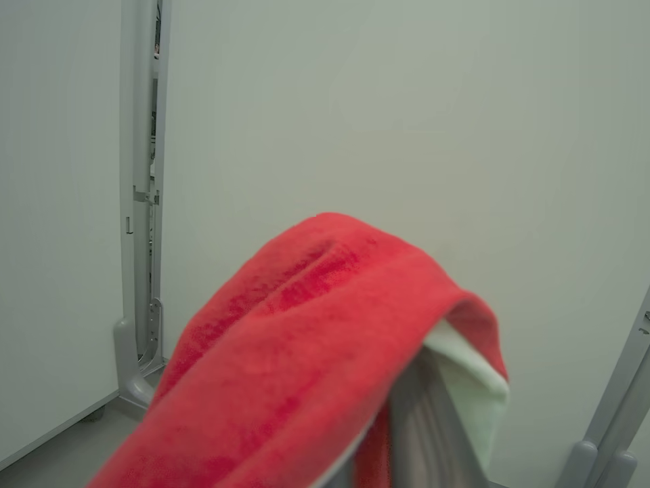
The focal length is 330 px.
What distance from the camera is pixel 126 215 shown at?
2.073 feet

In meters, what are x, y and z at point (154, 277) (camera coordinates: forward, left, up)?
(0.757, 0.369, -0.074)

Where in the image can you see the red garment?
(305, 338)

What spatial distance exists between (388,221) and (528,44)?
330mm

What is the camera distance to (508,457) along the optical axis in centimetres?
55.5

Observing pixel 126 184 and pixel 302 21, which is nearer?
pixel 302 21

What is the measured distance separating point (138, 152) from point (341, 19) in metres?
0.425

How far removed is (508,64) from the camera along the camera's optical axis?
44.7 cm

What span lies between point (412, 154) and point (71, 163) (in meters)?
0.525

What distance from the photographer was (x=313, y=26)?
526 millimetres

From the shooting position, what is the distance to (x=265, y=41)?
1.834 ft

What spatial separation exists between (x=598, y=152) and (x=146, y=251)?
82.1 cm

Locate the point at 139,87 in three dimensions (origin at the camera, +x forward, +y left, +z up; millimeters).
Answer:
(592, 320, 271)

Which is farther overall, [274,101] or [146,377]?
[146,377]

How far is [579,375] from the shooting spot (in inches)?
19.18

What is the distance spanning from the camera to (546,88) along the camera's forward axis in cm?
43.6

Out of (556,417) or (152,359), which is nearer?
(556,417)

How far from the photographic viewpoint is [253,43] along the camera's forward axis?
56.6cm
